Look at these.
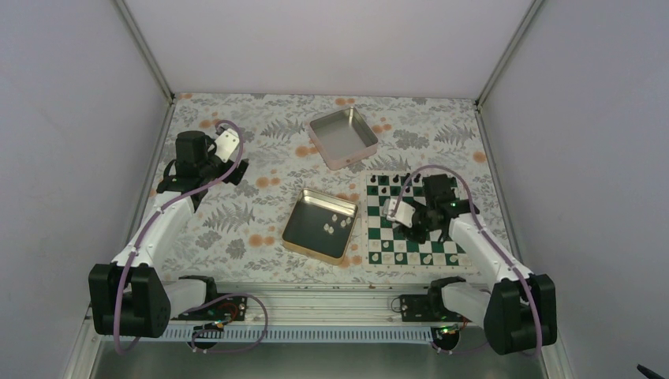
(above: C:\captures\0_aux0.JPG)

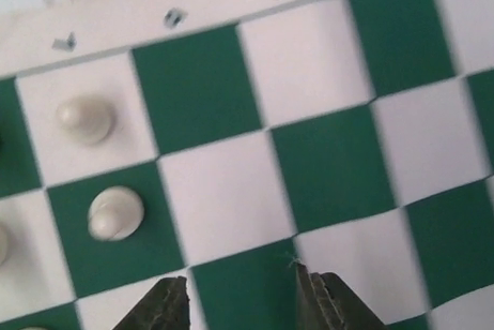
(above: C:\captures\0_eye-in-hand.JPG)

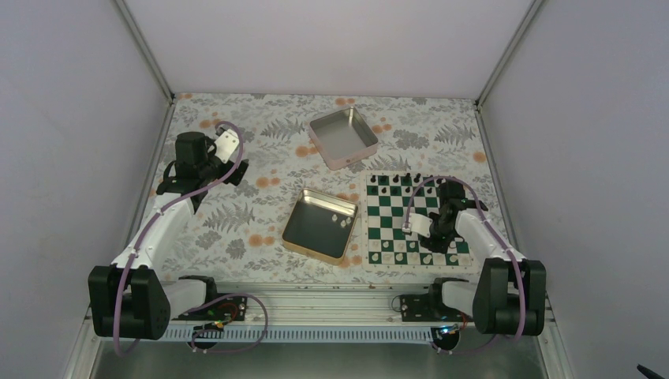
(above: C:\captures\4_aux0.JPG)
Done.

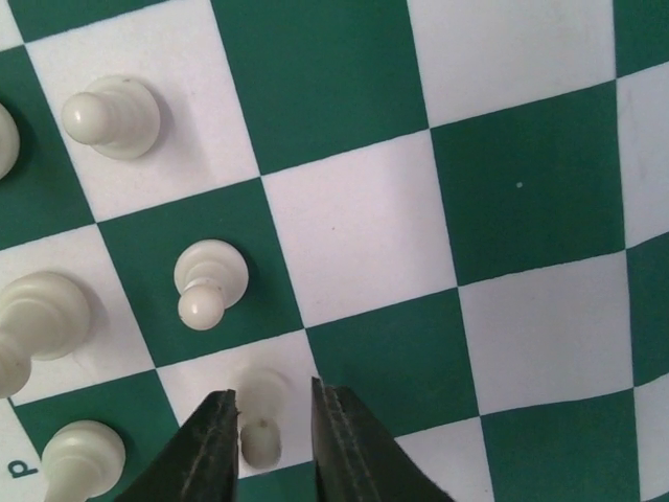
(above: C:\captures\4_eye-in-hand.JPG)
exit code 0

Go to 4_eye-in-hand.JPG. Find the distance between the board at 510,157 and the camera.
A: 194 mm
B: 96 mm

B

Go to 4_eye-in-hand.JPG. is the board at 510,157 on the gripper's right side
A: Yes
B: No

A

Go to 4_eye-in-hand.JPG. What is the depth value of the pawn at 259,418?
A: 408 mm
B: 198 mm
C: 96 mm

C

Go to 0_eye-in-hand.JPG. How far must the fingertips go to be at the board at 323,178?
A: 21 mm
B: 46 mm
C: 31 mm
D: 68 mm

D

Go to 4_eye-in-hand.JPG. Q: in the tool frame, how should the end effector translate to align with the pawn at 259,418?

5 mm to the left and 1 mm down

